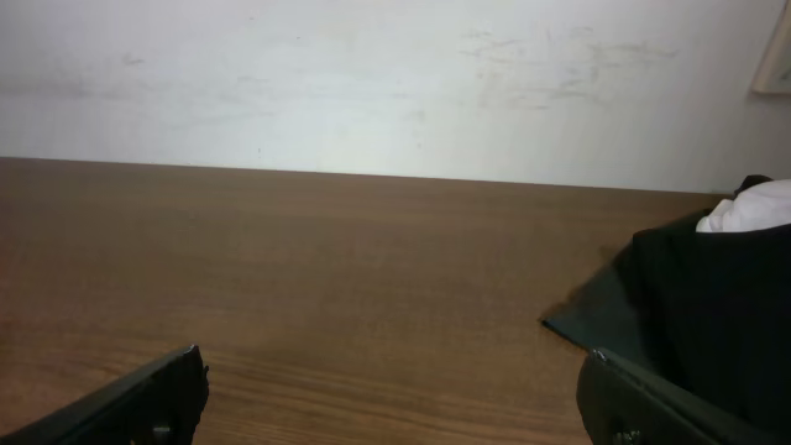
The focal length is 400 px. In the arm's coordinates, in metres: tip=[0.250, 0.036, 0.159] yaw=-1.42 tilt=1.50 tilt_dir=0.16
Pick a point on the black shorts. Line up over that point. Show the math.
Black shorts: at (724, 308)
Spot straight below the gripper: below the image
Error right in the image ≈ 0.277 m
Error up in the image ≈ 0.196 m
Image right, in the arm's axes = (cos(yaw), sin(yaw)) = (cos(-1.42), sin(-1.42)) = (0.150, -0.989)
Image up, in the arm's axes = (-sin(yaw), cos(yaw)) = (0.989, 0.150)
Move = error right · image right + error up · image up = 0.277 · (0.150, -0.989) + 0.196 · (0.989, 0.150) = (0.235, -0.245) m
New position = tip + move = (0.250, 0.036) + (0.235, -0.245) = (0.485, -0.209) m
Length of the move = √(0.235² + (-0.245)²) = 0.339 m
Lined up before moving (within 0.02 m)? 0.339 ≥ 0.02, so no
